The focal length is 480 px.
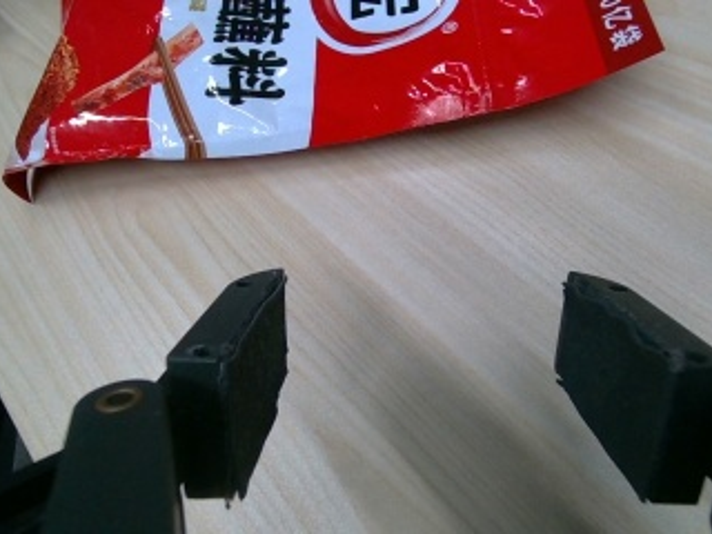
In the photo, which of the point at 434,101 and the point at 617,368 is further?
the point at 434,101

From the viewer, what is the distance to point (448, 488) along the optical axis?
118mm

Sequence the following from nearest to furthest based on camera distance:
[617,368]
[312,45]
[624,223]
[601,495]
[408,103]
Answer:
[617,368]
[601,495]
[624,223]
[408,103]
[312,45]

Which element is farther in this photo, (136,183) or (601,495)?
(136,183)

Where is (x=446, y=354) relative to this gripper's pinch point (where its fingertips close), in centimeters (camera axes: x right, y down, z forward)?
(1.1, 1.5, 1.8)

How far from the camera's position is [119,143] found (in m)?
0.168

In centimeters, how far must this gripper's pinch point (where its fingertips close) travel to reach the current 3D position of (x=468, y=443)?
4.0

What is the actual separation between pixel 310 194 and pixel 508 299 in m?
0.072

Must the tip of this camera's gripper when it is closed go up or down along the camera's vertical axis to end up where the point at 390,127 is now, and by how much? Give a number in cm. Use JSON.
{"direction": "up", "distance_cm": 5.3}

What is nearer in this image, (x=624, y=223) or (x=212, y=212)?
(x=624, y=223)

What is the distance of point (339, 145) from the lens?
0.544 ft

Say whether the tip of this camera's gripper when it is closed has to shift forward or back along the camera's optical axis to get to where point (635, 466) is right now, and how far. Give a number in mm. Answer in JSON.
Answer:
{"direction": "back", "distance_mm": 39}

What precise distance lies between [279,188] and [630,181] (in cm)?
10.9

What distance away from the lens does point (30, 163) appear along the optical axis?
0.568ft

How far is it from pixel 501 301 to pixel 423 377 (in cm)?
3.0

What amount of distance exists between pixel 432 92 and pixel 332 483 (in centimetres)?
11.8

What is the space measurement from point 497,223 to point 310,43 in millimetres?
96

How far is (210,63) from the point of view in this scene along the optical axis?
0.568 feet

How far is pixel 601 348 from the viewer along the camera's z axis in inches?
3.20

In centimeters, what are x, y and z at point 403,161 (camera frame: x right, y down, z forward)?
(1.6, -3.4, 15.7)

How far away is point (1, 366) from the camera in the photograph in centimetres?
16.7

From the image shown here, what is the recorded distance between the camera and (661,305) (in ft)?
0.396

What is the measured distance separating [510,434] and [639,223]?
0.068m

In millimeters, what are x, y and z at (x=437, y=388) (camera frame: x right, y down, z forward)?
(22, 32, 127)

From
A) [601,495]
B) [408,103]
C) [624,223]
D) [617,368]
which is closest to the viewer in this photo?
[617,368]

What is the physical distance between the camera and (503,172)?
0.479 feet

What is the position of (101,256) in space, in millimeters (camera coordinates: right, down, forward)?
(-90, -4, 173)
